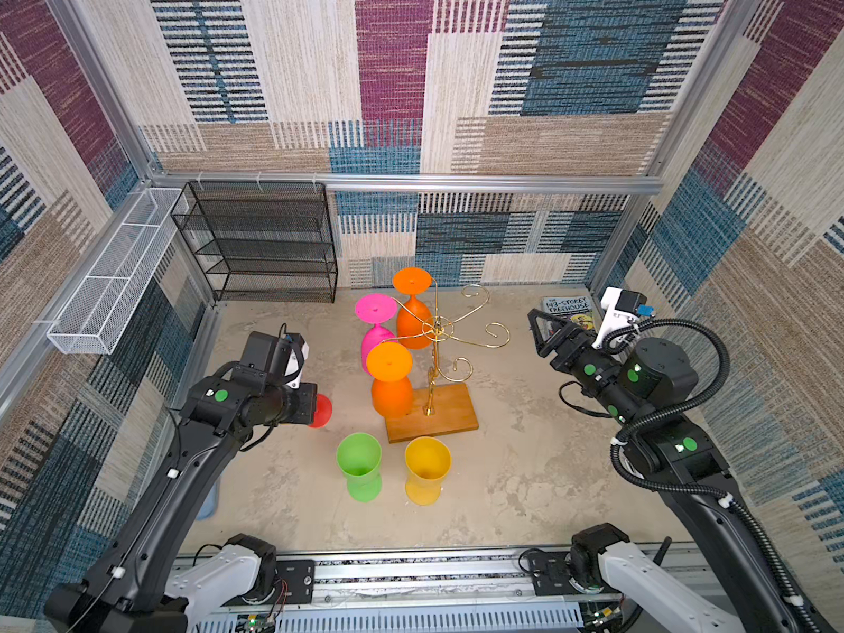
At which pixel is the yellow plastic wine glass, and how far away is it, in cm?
(428, 459), 79.2 cm
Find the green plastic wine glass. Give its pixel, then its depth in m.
(359, 455), 0.793 m
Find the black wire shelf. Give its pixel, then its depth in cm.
(254, 242), 112.5 cm
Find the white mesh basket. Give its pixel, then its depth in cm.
(94, 316), 72.0 cm
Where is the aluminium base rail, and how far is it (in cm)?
(351, 594), 73.9 cm
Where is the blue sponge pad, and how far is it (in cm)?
(207, 511), 80.9 cm
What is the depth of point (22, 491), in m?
0.622
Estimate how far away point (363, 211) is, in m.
1.068
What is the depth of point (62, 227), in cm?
70.7
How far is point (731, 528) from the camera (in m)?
0.424
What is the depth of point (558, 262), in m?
1.215
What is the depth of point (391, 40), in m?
0.753
